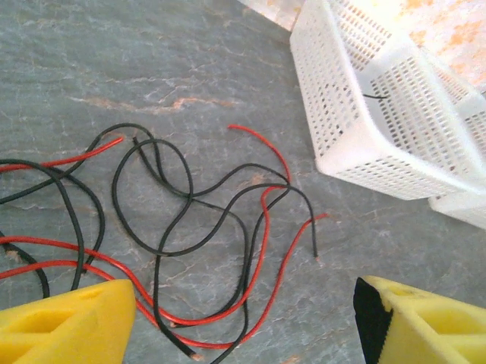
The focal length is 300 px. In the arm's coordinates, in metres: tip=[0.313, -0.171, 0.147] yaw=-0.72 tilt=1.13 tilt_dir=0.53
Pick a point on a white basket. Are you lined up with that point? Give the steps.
White basket: at (357, 152)
Where the gripper would land if it went straight down: (126, 335)
Error right in the image ≈ 0.182 m
Error up in the image ≈ 0.177 m
Image right, in the arm's axes = (cos(yaw), sin(yaw)) = (cos(-0.72), sin(-0.72)) = (0.752, -0.659)
Image up, in the arm's axes = (-sin(yaw), cos(yaw)) = (0.659, 0.752)
Move = error right × image right + error up × image up = 0.182 × (0.752, -0.659) + 0.177 × (0.659, 0.752) = (0.254, 0.013) m
Goal = tip + move = (0.313, -0.171) + (0.254, 0.013) = (0.567, -0.158) m
Distance to move = √(0.254² + 0.013²) = 0.254 m
Lined up (within 0.02 m)? 0.254 ≥ 0.02, so no
